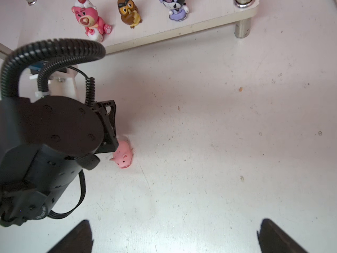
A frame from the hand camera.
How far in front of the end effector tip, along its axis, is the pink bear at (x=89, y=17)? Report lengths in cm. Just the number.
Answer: 28.3
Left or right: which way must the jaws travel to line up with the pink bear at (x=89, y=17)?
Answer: left
